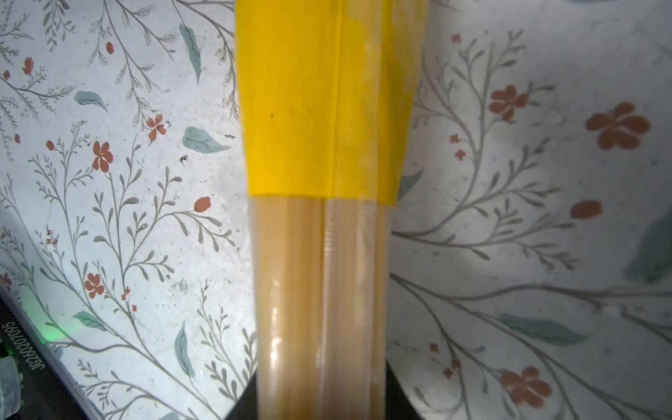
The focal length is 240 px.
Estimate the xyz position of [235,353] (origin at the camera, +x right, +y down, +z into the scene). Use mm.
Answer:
(-47, 73, 124)

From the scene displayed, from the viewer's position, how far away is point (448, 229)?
9.8 centimetres

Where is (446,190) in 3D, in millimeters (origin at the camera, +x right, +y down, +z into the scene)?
(51, -6, 98)

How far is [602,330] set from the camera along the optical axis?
0.085 meters

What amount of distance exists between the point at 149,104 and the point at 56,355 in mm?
173

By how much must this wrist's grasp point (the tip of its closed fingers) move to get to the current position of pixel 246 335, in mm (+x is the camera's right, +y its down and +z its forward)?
(-39, 13, 28)

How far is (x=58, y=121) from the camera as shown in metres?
0.161

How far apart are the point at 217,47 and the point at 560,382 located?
0.208 m

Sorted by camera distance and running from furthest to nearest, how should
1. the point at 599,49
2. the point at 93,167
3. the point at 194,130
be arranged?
the point at 93,167
the point at 194,130
the point at 599,49

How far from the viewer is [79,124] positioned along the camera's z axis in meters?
0.156

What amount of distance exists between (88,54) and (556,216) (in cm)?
26.9

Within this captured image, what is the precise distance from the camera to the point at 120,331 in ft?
0.476

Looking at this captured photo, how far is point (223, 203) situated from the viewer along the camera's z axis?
0.414 ft

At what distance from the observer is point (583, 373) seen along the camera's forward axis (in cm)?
8.6

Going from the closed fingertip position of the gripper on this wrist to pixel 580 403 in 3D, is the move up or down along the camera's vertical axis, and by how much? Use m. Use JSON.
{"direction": "down", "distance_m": 0.018}

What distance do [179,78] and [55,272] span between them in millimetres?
153

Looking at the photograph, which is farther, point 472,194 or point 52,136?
point 52,136

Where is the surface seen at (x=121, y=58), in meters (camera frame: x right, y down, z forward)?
(-0.126, -0.085, 0.146)

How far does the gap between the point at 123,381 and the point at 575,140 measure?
25.7 centimetres

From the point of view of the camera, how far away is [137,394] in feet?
0.463

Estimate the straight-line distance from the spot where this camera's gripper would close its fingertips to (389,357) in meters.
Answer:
0.034

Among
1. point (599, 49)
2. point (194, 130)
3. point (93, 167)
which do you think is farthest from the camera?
point (93, 167)

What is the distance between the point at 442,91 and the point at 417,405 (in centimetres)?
12.6

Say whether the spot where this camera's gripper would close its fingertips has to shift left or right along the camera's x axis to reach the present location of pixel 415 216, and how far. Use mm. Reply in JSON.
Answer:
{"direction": "right", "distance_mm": 40}

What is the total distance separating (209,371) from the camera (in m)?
0.128

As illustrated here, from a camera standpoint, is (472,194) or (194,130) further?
(194,130)
